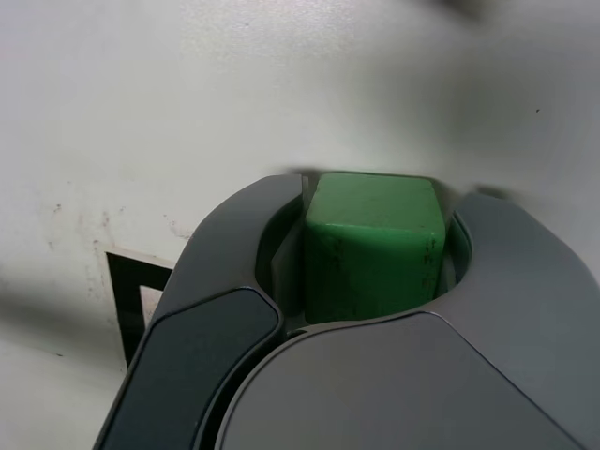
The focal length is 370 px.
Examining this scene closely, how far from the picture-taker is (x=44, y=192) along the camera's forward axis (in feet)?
0.60

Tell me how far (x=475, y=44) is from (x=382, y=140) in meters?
0.04

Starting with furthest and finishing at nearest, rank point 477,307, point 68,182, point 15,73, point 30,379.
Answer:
point 30,379
point 68,182
point 15,73
point 477,307

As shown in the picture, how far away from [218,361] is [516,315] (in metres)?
0.05

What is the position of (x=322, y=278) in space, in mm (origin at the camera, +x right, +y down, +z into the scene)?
(8, 16, 113)

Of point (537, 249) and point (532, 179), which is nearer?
point (537, 249)

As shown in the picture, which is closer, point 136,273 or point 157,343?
point 157,343

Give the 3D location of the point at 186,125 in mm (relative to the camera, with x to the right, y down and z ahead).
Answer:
(-44, -40, 145)

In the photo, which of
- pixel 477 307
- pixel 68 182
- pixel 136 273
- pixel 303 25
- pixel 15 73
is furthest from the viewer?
pixel 136 273

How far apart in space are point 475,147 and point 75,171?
6.75 inches

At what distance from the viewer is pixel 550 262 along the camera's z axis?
74mm

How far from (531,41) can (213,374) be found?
0.12 meters

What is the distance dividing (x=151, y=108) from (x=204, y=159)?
0.093ft

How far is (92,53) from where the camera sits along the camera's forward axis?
0.449ft

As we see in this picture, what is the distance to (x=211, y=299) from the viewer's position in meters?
0.07

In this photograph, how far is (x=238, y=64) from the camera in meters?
0.13

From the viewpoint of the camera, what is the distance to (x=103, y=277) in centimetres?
20.8

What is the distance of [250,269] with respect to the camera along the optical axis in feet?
0.26

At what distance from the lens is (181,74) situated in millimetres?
134

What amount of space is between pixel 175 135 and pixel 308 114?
0.06m

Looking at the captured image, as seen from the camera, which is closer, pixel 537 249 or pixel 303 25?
pixel 537 249

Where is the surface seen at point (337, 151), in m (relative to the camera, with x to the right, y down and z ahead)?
(0.015, -0.028, 0.137)

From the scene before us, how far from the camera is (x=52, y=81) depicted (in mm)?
147
